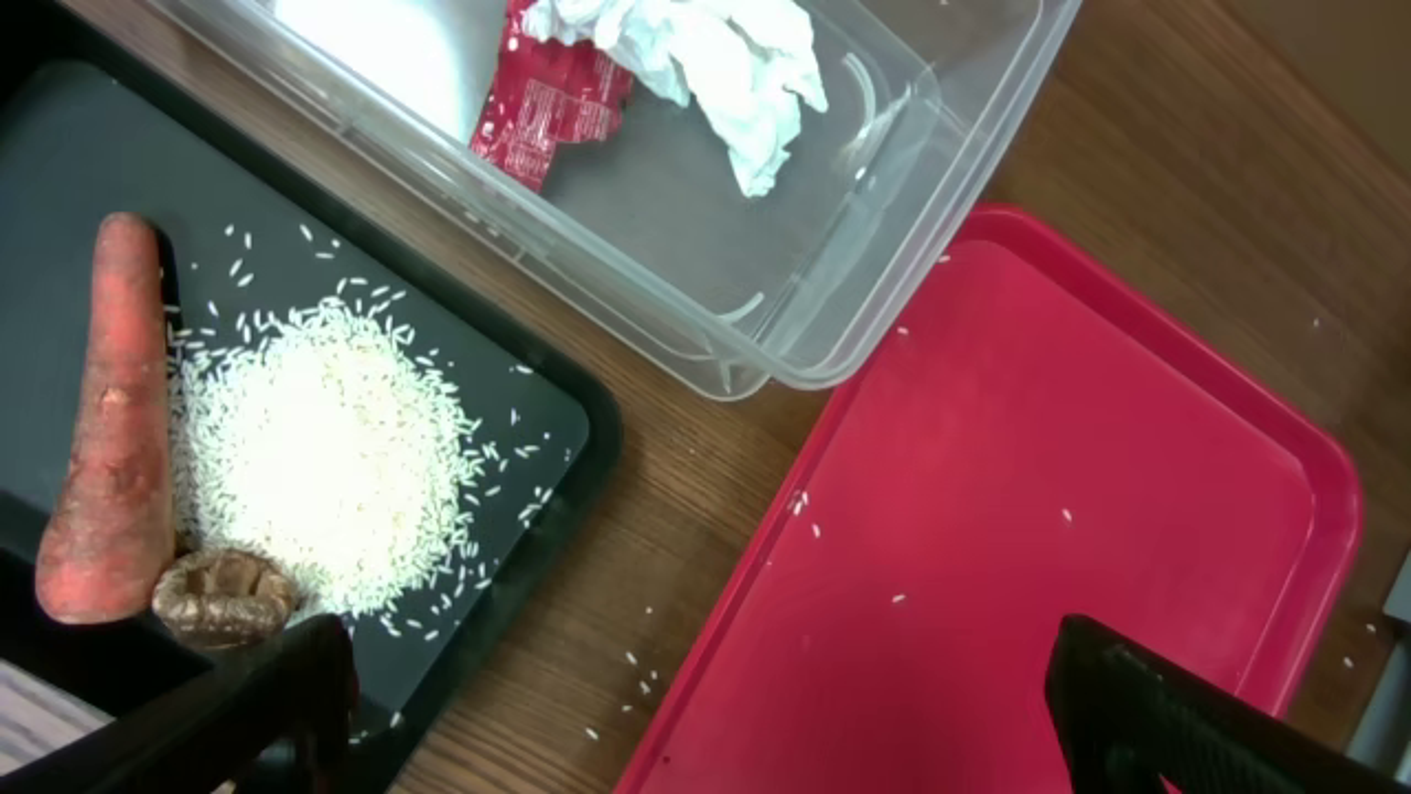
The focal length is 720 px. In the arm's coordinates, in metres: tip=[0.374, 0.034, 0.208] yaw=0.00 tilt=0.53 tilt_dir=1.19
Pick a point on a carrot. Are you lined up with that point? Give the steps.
Carrot: pixel (104, 548)
Where the gripper would land: (597, 491)
Gap right in the picture ~ -0.167 m
Gap up in the picture ~ -0.015 m
Picture right, in the arm's axes = (cos(yaw), sin(yaw)) = (cos(0.00), sin(0.00)) = (1.000, 0.000)
Picture up, in the arm's axes = (-sin(yaw), cos(yaw)) = (0.000, 1.000)
Move = gap right * picture right + gap up * picture up = -0.167 * (1.000, 0.000) + (-0.015) * (0.000, 1.000) = (-0.167, -0.015) m
Goal = tip + move = (0.374, 0.034) + (-0.167, -0.015) = (0.207, 0.019) m
Length of the move = sqrt((-0.167)**2 + (-0.015)**2) = 0.168 m
Lined up (within 0.02 m)? 0.168 >= 0.02, so no
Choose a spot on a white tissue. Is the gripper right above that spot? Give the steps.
White tissue: pixel (722, 51)
Where the gripper would land: (597, 491)
Gap right in the picture ~ 0.045 m
Gap up in the picture ~ 0.181 m
Picture right, in the arm's axes = (cos(yaw), sin(yaw)) = (cos(0.00), sin(0.00)) = (1.000, 0.000)
Picture up, in the arm's axes = (-sin(yaw), cos(yaw)) = (0.000, 1.000)
Move = gap right * picture right + gap up * picture up = 0.045 * (1.000, 0.000) + 0.181 * (0.000, 1.000) = (0.045, 0.181) m
Goal = tip + move = (0.374, 0.034) + (0.045, 0.181) = (0.419, 0.215) m
Length of the move = sqrt(0.045**2 + 0.181**2) = 0.187 m
Lined up (within 0.02 m)? 0.187 >= 0.02, so no
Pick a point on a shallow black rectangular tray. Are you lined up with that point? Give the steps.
Shallow black rectangular tray: pixel (115, 144)
Where the gripper would land: (597, 491)
Gap right in the picture ~ -0.185 m
Gap up in the picture ~ 0.133 m
Picture right, in the arm's axes = (cos(yaw), sin(yaw)) = (cos(0.00), sin(0.00)) = (1.000, 0.000)
Picture up, in the arm's axes = (-sin(yaw), cos(yaw)) = (0.000, 1.000)
Move = gap right * picture right + gap up * picture up = -0.185 * (1.000, 0.000) + 0.133 * (0.000, 1.000) = (-0.185, 0.133) m
Goal = tip + move = (0.374, 0.034) + (-0.185, 0.133) = (0.189, 0.167) m
Length of the move = sqrt((-0.185)**2 + 0.133**2) = 0.228 m
Lined up (within 0.02 m)? 0.228 >= 0.02, so no
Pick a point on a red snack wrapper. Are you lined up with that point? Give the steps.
Red snack wrapper: pixel (561, 87)
Where the gripper would land: (597, 491)
Gap right in the picture ~ -0.019 m
Gap up in the picture ~ 0.162 m
Picture right, in the arm's axes = (cos(yaw), sin(yaw)) = (cos(0.00), sin(0.00)) = (1.000, 0.000)
Picture up, in the arm's axes = (-sin(yaw), cos(yaw)) = (0.000, 1.000)
Move = gap right * picture right + gap up * picture up = -0.019 * (1.000, 0.000) + 0.162 * (0.000, 1.000) = (-0.019, 0.162) m
Goal = tip + move = (0.374, 0.034) + (-0.019, 0.162) = (0.355, 0.196) m
Length of the move = sqrt((-0.019)**2 + 0.162**2) = 0.163 m
Lined up (within 0.02 m)? 0.163 >= 0.02, so no
